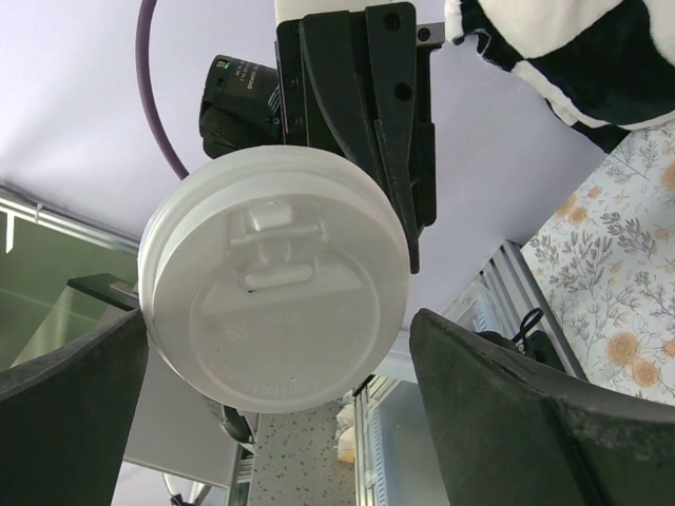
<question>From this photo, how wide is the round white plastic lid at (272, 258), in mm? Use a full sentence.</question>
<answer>Side to side, the width of the round white plastic lid at (272, 258) is about 79 mm.</answer>
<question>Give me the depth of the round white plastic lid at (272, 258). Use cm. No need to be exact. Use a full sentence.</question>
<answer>The round white plastic lid at (272, 258) lies at roughly 13 cm from the camera.</answer>
